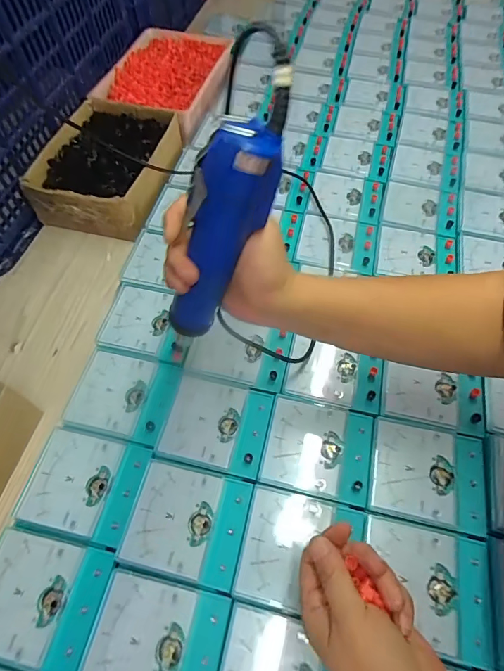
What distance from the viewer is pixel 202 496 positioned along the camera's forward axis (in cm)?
41.9

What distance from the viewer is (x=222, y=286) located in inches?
13.47

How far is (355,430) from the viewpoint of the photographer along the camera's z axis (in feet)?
1.485

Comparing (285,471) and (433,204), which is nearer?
(285,471)

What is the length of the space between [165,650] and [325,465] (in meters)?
0.217

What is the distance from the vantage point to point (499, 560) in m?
0.382

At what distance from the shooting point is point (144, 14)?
82.3 centimetres

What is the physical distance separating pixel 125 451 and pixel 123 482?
0.108 feet

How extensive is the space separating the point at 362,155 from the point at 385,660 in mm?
680

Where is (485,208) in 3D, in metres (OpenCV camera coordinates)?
(0.364, -0.198, 0.626)

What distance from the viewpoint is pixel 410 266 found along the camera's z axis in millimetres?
566

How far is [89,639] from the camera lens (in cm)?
36.3

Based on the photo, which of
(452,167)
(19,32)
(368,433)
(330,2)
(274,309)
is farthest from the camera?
(330,2)

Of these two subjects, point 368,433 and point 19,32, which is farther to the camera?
point 19,32

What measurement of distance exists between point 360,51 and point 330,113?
0.251m

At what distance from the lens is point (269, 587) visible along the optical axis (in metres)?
0.375

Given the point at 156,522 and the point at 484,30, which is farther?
the point at 484,30

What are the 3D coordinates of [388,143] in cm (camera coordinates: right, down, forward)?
(24.4, -34.1, 71.2)

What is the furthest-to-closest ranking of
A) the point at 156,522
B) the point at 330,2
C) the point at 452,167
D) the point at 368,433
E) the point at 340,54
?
the point at 330,2 > the point at 340,54 > the point at 452,167 > the point at 368,433 > the point at 156,522

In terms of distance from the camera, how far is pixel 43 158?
626 mm

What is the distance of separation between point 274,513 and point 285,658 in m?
0.112

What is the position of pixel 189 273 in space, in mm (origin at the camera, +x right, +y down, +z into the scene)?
(-47, -47, 305)

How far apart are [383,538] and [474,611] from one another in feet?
0.292
